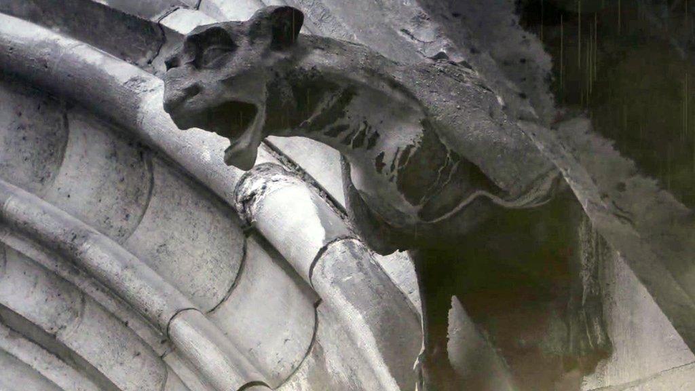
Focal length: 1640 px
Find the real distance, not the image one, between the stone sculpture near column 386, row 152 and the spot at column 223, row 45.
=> 42 cm
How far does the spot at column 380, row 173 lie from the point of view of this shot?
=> 351 cm
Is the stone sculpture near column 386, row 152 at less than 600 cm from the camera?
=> yes
